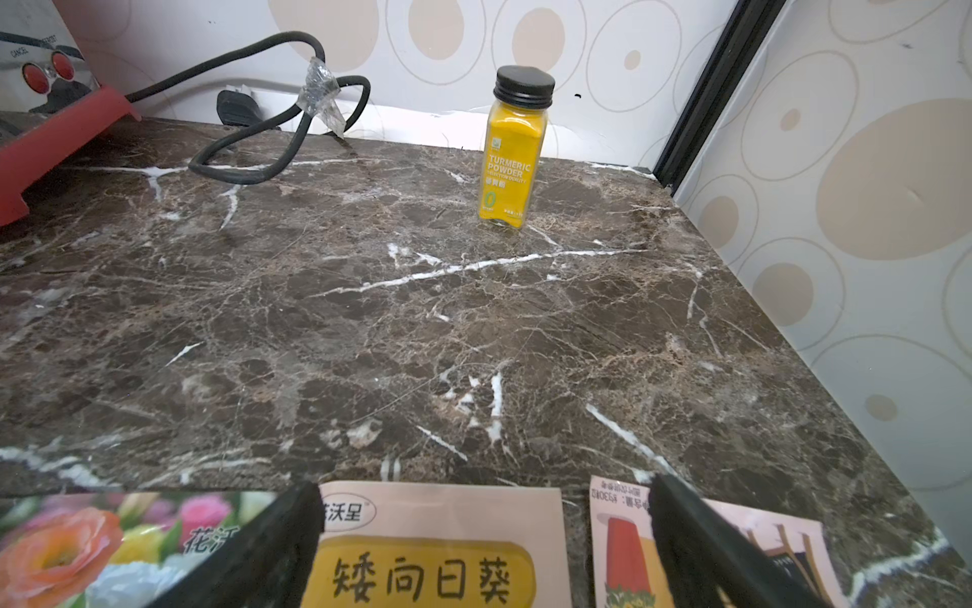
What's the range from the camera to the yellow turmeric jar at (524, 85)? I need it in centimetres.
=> That's 22.7 centimetres.
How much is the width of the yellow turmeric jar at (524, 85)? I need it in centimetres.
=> The yellow turmeric jar at (524, 85): about 4.1 centimetres.
